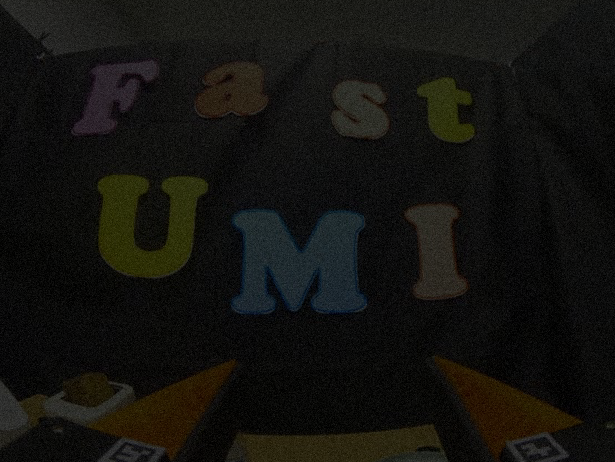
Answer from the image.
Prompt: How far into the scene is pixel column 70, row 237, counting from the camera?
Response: Close to 91.1 centimetres.

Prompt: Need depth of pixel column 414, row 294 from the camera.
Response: 94.3 centimetres.

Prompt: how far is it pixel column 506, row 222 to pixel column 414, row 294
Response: My estimate is 39.9 centimetres.

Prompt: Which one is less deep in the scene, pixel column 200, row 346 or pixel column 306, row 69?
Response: Pixel column 200, row 346 is nearer.

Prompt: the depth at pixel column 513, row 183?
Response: Roughly 102.0 centimetres from the viewpoint.

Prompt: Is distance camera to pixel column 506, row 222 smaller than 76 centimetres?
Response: nope

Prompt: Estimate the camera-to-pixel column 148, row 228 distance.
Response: It's roughly 96.4 centimetres from the lens.

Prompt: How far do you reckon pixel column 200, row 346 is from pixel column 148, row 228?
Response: Just about 40.2 centimetres.

